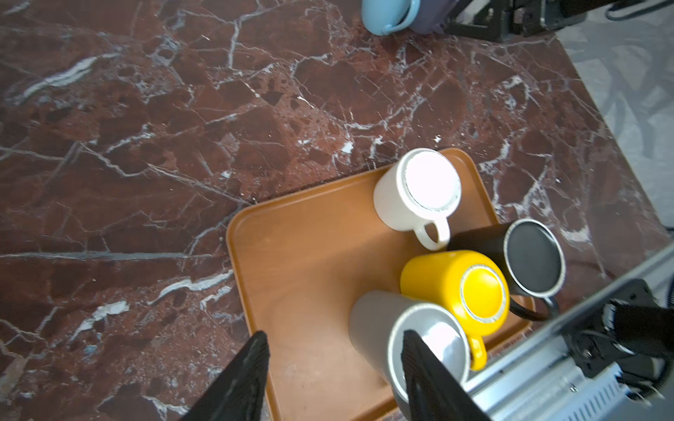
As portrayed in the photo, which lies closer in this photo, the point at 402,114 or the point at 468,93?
the point at 402,114

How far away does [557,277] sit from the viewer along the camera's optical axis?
0.851ft

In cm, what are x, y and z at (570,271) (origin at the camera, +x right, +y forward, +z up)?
(38.6, 38.9, -9.4)

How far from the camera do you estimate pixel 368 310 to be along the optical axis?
0.26 meters

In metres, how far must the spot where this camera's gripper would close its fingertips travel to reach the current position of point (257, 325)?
0.22

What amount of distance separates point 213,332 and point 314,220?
0.17 meters

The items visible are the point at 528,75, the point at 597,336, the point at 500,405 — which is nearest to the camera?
the point at 500,405

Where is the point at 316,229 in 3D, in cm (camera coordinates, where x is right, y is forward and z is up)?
(-2.6, 31.6, -2.5)

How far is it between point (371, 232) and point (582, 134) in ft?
1.61

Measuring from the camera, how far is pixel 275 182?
32.3 centimetres

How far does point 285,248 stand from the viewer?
11.93 inches

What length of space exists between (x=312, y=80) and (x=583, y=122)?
0.55 m

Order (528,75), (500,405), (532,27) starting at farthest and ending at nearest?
(528,75) > (500,405) > (532,27)

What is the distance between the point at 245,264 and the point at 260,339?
218 millimetres

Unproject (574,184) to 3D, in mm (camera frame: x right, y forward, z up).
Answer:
(439, 434, 44)

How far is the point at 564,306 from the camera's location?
37.2 cm

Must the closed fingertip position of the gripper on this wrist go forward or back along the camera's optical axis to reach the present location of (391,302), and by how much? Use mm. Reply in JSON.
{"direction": "forward", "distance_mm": 143}

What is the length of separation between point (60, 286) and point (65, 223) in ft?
0.21

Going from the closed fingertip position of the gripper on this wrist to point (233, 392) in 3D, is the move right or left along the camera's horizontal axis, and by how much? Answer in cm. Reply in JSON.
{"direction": "left", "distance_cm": 2.7}

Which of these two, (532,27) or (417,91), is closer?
(532,27)

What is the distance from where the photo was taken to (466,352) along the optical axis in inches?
8.02

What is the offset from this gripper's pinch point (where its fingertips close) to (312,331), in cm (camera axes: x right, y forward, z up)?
(-2.7, 19.4, -8.8)

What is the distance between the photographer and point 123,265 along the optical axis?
267 mm

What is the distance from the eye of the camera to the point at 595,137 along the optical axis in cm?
47.4

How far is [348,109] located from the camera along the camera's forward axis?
1.217 ft

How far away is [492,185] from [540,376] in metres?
0.27

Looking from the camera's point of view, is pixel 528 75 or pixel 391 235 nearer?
pixel 391 235
